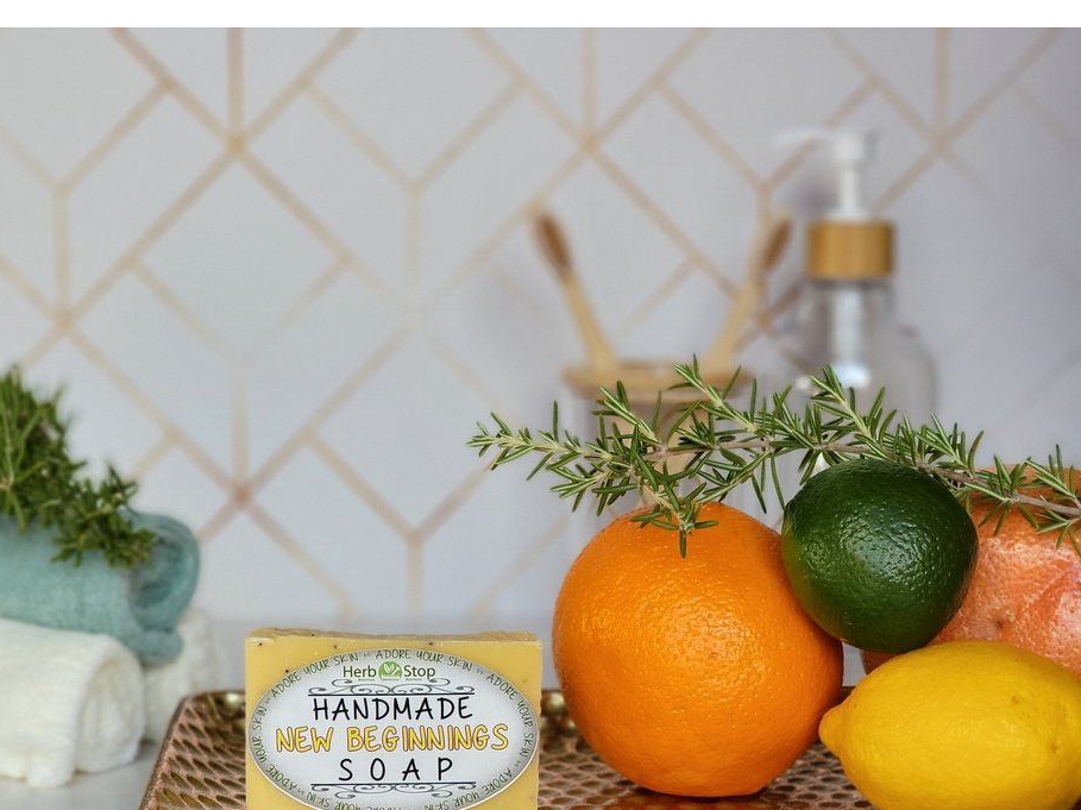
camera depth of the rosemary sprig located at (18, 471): 29.2 inches.
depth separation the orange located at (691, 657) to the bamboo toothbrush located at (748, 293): 14.8 inches.
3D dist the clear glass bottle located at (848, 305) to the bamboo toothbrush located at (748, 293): 1.9 inches.
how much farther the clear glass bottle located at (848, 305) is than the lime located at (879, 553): 15.8 inches.
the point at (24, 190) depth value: 40.4 inches.
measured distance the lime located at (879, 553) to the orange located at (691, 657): 2.3 inches.
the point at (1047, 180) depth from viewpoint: 41.3 inches.
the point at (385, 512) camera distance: 41.5 inches.
